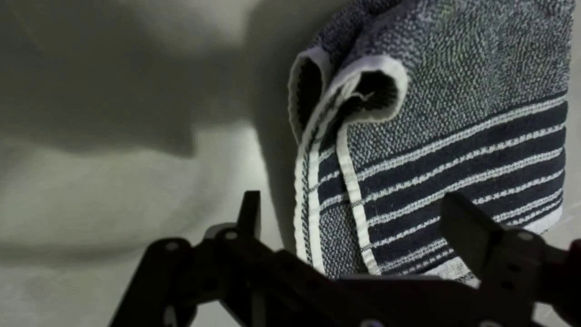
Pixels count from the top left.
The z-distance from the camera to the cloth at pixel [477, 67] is 21 centimeters.
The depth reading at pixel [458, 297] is 9 centimeters.
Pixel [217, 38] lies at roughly 19 centimeters from the camera.
